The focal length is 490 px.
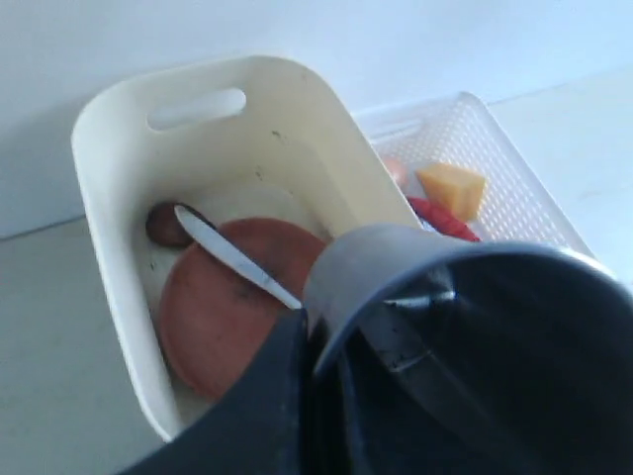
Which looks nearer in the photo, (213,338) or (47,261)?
(213,338)

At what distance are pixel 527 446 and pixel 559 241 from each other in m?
0.293

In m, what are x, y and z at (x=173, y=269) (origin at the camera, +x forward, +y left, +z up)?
(0.379, 0.110, -0.042)

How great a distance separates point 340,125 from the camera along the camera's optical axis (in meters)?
0.346

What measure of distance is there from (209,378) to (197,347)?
0.078 feet

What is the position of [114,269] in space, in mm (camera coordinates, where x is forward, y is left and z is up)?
(281, 115, -31)

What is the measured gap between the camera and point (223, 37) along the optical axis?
13.20 inches

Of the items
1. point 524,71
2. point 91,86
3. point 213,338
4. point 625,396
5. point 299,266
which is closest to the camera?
point 625,396

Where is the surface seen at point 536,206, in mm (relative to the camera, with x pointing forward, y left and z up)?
(402, -182, 8)

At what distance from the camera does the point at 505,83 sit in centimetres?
54.2

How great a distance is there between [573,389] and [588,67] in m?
0.583

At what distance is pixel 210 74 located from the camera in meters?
0.352

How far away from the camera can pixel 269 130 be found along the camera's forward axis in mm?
412

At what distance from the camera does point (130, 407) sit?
35.3 cm

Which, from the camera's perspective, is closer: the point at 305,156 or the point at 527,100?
the point at 305,156

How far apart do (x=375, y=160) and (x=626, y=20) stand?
1.349ft

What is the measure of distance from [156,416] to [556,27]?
49.9 centimetres

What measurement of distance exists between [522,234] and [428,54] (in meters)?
0.179

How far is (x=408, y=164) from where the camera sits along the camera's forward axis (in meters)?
0.488

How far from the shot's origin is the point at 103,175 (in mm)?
330

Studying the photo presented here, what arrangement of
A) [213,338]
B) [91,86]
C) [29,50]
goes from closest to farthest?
1. [29,50]
2. [91,86]
3. [213,338]

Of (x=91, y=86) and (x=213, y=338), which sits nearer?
(x=91, y=86)

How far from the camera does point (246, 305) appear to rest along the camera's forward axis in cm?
38.0
